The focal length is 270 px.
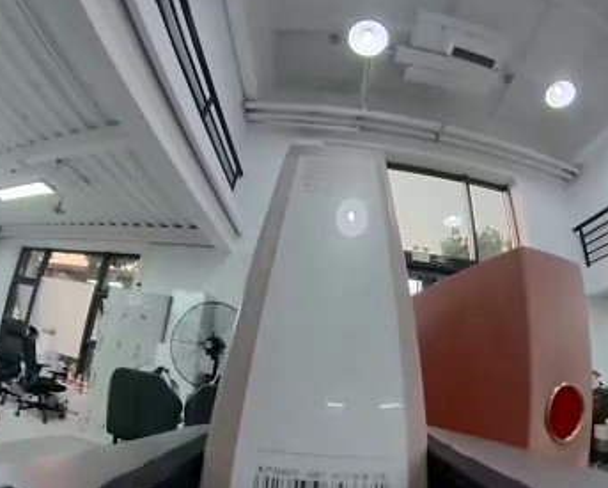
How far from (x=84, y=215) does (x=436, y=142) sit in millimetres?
5830

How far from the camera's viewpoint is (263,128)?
15.154 ft

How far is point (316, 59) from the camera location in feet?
14.004

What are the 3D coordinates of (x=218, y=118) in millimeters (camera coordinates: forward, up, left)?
(3227, 1588, 1055)

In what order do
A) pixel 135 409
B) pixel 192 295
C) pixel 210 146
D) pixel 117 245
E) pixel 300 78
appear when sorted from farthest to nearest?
pixel 300 78, pixel 117 245, pixel 192 295, pixel 210 146, pixel 135 409

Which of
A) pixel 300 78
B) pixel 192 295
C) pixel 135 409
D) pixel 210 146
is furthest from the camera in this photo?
pixel 300 78

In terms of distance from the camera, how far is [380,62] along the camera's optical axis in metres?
3.993

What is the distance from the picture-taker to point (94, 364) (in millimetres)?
2583

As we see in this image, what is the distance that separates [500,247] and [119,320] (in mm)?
5776

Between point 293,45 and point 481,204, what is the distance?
421.5cm

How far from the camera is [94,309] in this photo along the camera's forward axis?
3.604m

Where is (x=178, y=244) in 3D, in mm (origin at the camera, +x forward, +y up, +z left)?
(3728, 39, 1818)

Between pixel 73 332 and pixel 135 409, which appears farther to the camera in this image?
pixel 73 332

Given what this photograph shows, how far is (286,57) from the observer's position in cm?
432.5

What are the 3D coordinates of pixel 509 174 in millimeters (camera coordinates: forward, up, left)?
(4144, 1401, -3688)

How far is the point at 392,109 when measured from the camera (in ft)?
15.068

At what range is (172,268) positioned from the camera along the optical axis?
11.667 ft

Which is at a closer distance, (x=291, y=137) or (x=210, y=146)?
(x=210, y=146)

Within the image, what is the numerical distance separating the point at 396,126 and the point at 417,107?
0.846m

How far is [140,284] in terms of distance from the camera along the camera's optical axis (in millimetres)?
3189

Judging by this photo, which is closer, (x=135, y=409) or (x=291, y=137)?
(x=135, y=409)

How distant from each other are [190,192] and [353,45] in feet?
9.637

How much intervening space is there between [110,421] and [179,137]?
6.863 ft
